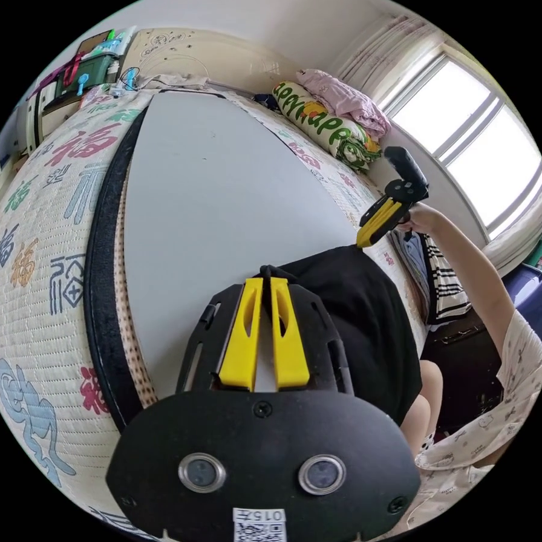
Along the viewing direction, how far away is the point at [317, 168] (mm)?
677 mm.

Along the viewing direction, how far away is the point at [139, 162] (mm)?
243 mm.

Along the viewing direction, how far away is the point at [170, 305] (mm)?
172 mm.

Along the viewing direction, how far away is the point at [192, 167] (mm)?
297 mm.

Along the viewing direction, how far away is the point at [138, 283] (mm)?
165 mm.

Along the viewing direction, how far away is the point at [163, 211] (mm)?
222 mm.

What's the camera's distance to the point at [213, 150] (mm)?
365 mm.

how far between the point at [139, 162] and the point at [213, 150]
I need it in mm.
192 mm.

